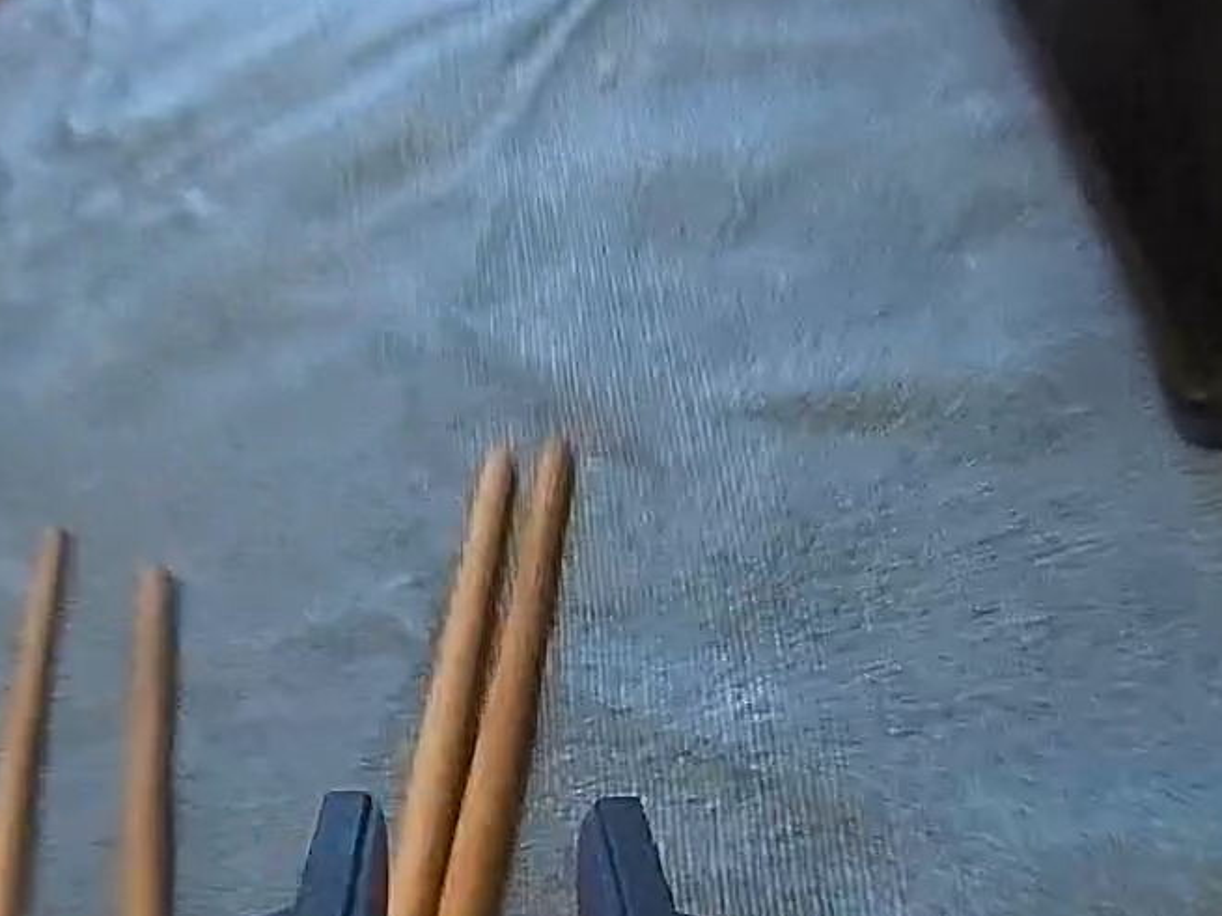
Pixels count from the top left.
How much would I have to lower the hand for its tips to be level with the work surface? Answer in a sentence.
To bring its tips level with the work surface, the hand must descend 43 mm.

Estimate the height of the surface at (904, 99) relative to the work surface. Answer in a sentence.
The surface at (904, 99) is 0 mm above the work surface.

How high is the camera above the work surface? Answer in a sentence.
The lens's height over the work surface is 161 mm.

